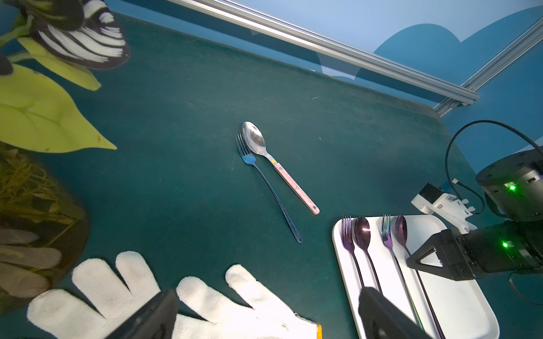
the white glove @ <124, 288> alignment move from the gripper's centerline (mm): left: 162 / down: 110
forward reach from fingertips to the white glove @ <124, 288> (mm): 78
